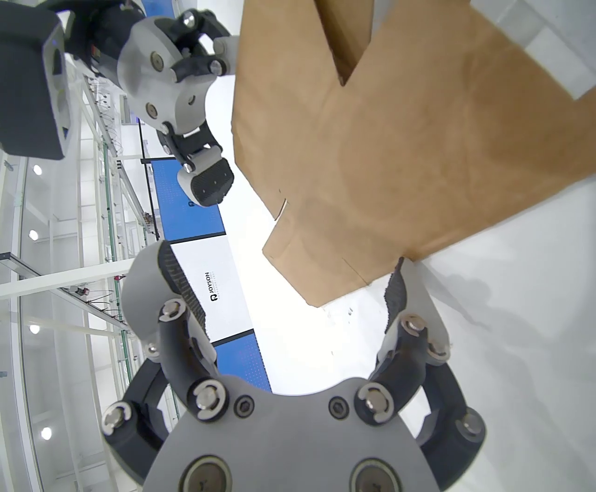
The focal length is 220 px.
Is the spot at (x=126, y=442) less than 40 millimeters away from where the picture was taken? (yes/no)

No

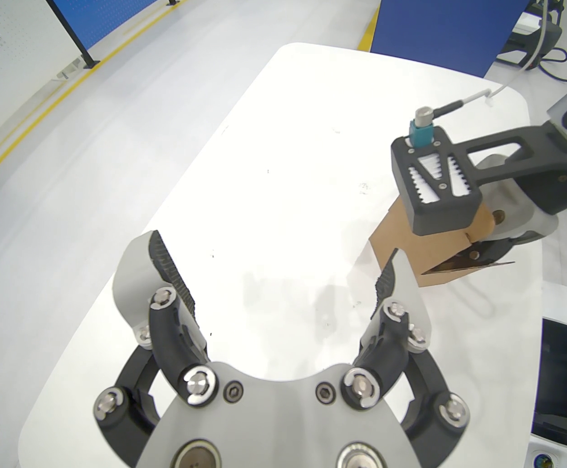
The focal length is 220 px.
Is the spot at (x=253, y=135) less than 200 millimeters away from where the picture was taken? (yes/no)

No

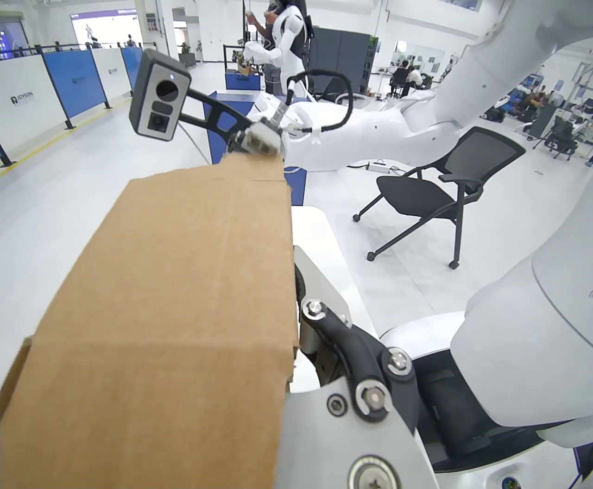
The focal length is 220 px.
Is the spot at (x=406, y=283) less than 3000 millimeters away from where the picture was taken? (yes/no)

Yes

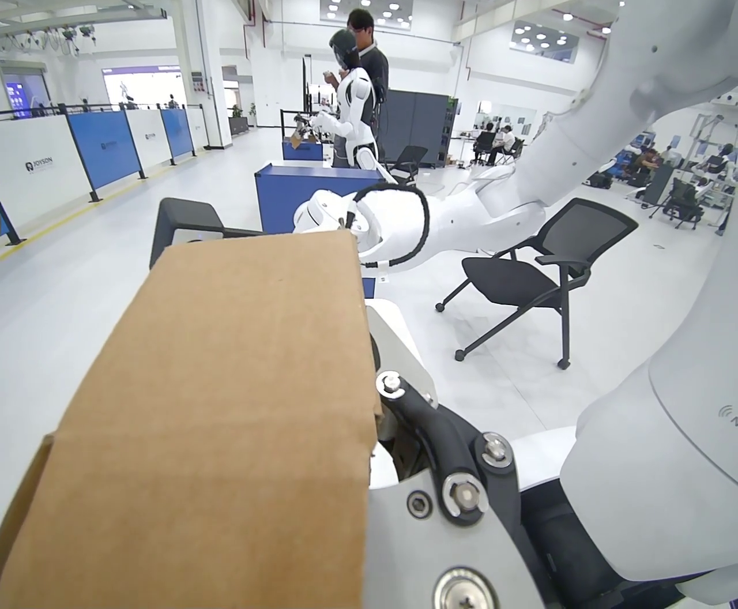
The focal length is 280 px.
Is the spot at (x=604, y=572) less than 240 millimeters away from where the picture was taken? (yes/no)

No

